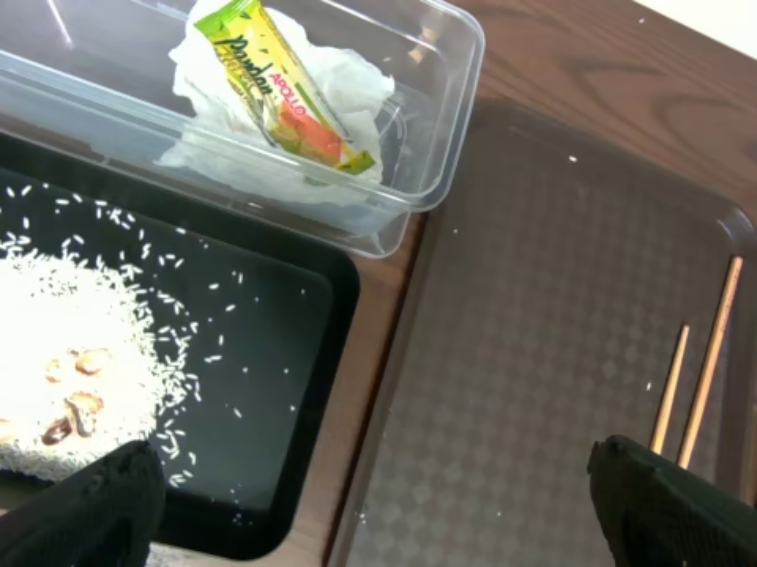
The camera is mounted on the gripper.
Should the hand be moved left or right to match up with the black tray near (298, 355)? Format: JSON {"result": "left"}
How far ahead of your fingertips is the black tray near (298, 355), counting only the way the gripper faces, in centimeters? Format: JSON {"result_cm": 21.6}
